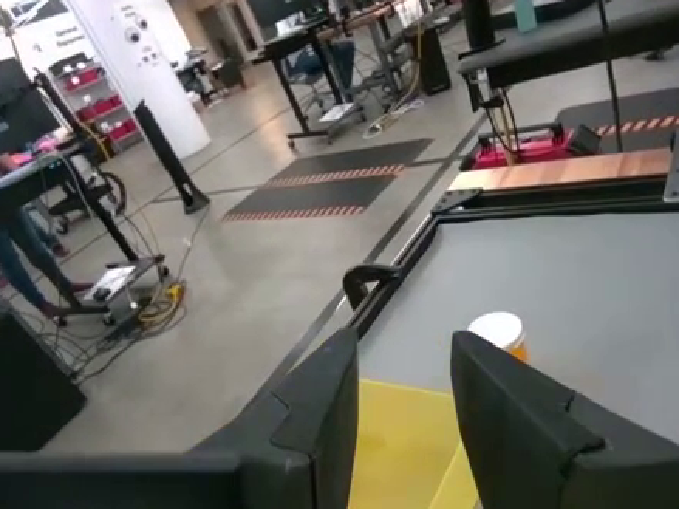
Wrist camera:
<question>Compare the spot at (565, 200) with the spot at (204, 36): which one is closer to the camera?</question>
<answer>The spot at (565, 200) is closer.</answer>
<question>From where this photo was taken, how far away is the spot at (285, 277)? [meters]</question>
<answer>Approximately 2.88 m.</answer>
<question>What's the depth to the spot at (226, 362)? [meters]</question>
<answer>Looks like 2.41 m.</answer>
<question>From where this photo was taken, how far away is the spot at (375, 288)? [meters]</question>
<answer>0.66 m, roughly.</answer>
